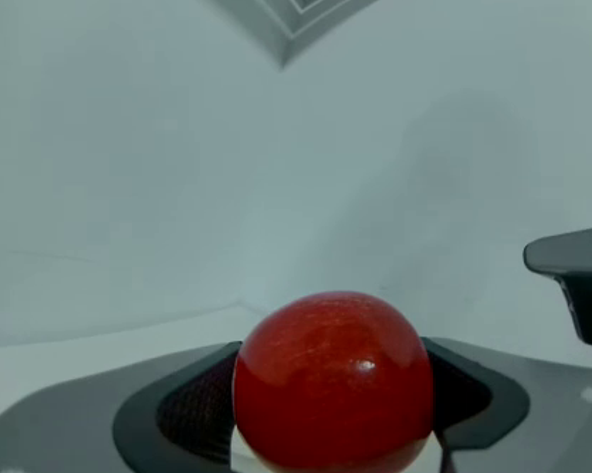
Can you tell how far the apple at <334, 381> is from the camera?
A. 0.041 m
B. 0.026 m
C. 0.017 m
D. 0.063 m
D
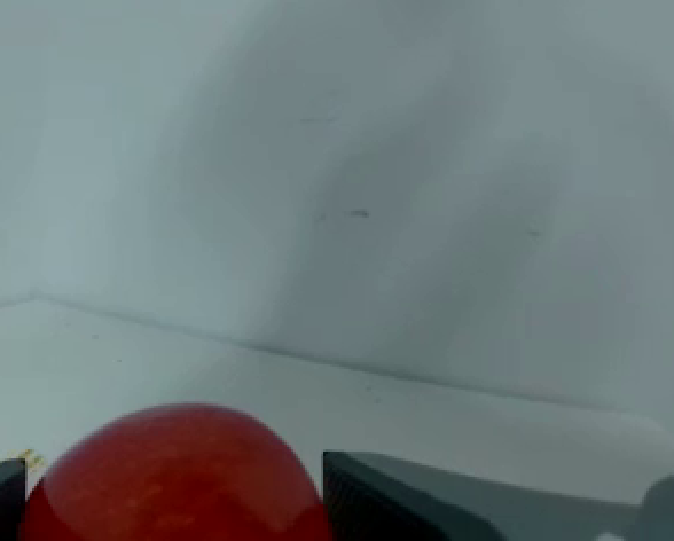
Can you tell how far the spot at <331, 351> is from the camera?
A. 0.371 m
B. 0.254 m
A
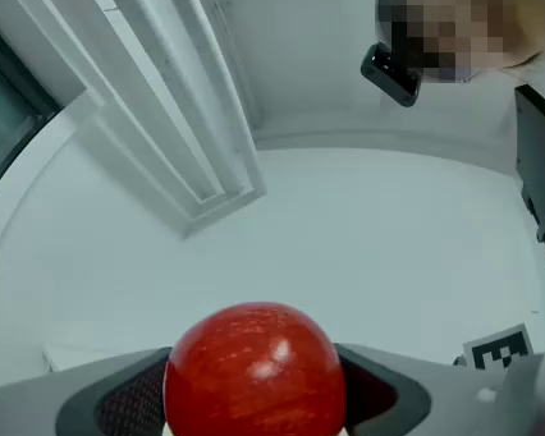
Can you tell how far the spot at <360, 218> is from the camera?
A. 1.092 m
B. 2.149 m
A
